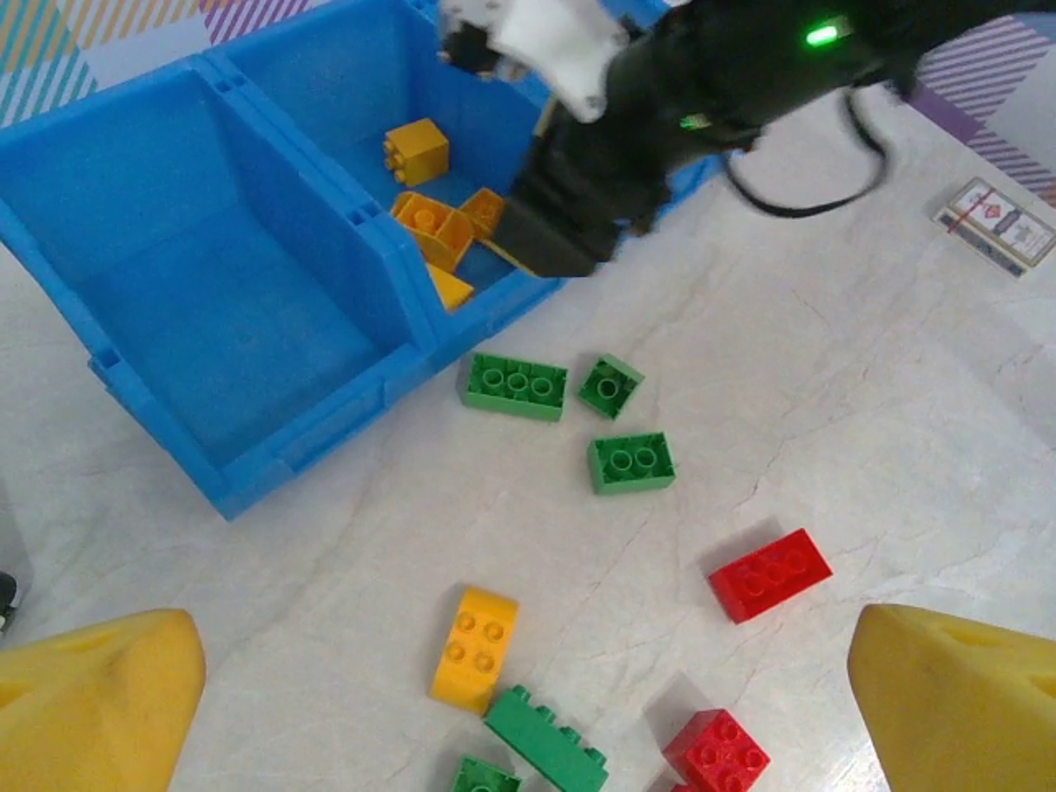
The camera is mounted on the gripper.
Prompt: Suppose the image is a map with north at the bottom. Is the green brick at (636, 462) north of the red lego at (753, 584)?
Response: no

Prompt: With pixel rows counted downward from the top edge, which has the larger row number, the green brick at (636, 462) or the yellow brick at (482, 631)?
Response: the yellow brick

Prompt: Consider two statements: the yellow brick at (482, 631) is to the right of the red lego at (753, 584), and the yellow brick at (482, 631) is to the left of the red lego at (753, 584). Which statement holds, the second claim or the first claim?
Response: the second claim

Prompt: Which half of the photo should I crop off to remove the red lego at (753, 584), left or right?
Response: right

